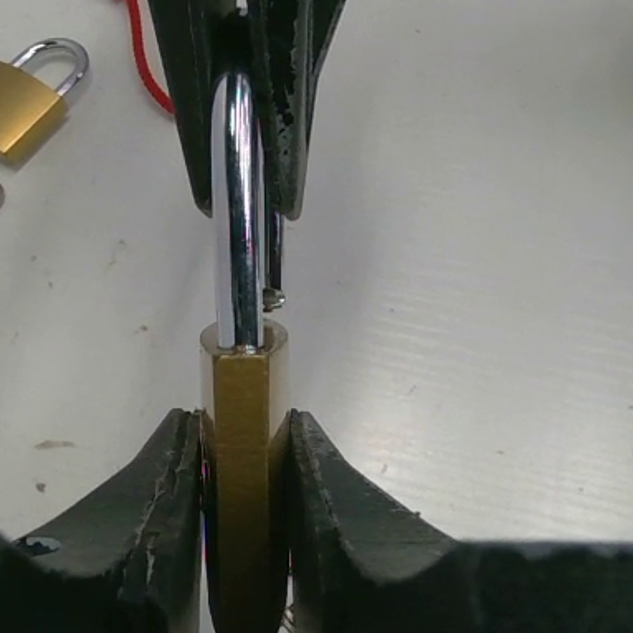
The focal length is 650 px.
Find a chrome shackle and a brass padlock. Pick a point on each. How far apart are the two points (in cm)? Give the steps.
Chrome shackle: pixel (240, 276), depth ≈ 11.0 cm
Brass padlock: pixel (245, 506), depth ≈ 10.7 cm
Offset in the image plane ≈ 3.8 cm
Depth offset = 11.0 - 10.7 = 0.3 cm
Total distance = sqrt(offset in the image plane^2 + depth offset^2) = sqrt(3.8^2 + 0.3^2) = 3.8 cm
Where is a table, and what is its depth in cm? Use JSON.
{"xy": [511, 276], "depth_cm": 25.4}
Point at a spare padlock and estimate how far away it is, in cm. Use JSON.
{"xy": [15, 106], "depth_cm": 29.7}
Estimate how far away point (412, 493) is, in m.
0.226
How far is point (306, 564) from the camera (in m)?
0.091
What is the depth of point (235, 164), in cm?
10.7
